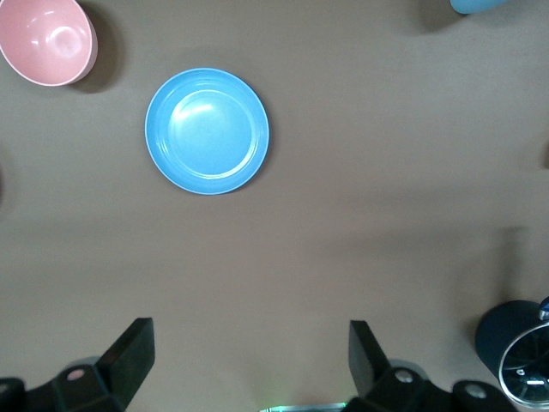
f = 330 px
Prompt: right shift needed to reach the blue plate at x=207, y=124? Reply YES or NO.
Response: NO

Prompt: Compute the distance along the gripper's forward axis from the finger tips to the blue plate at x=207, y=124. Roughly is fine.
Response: 40 centimeters more.

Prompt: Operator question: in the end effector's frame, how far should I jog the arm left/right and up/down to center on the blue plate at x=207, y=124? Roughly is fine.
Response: Shift 10 centimeters to the left and 15 centimeters up.

